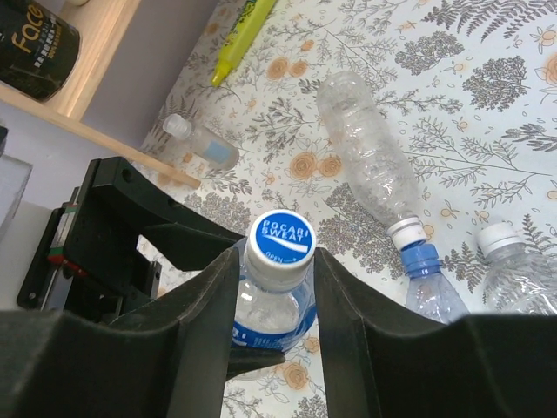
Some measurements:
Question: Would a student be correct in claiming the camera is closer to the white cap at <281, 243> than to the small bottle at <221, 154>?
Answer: yes

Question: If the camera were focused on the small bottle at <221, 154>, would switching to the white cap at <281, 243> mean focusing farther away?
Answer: no

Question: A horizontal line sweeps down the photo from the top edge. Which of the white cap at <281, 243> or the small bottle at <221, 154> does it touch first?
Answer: the small bottle

